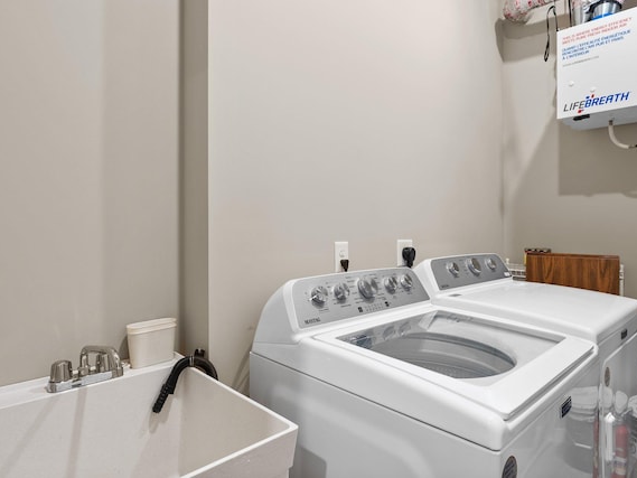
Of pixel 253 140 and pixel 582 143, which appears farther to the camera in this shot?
pixel 582 143

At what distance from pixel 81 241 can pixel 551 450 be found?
1.25m

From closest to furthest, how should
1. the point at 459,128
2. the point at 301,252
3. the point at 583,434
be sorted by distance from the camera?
the point at 583,434
the point at 301,252
the point at 459,128

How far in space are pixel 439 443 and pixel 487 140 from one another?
2.12 metres

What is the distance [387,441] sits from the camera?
0.77 m

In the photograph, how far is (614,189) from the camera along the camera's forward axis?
83.1 inches

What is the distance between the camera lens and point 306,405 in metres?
0.96

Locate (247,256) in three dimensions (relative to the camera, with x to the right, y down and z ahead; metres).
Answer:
(-0.23, 0.06, 1.23)

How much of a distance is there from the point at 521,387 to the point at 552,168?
2.00 meters

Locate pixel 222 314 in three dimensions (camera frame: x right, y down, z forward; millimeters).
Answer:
(-298, 231, 1171)

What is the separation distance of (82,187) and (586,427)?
4.73ft

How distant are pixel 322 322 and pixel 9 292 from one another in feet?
2.72

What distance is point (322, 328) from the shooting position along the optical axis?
1.09 m

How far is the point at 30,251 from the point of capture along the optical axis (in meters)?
0.99

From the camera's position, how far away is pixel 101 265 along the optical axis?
43.5 inches

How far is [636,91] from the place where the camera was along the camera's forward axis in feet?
5.60

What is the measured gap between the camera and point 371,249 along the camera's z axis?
164 centimetres

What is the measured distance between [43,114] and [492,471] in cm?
130

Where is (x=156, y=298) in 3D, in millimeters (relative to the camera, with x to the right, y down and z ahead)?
(-526, 192, 1220)

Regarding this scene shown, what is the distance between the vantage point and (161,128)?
123 centimetres

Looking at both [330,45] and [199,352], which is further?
[330,45]

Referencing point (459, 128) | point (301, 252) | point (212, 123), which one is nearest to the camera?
point (212, 123)

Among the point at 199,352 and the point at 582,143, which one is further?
the point at 582,143
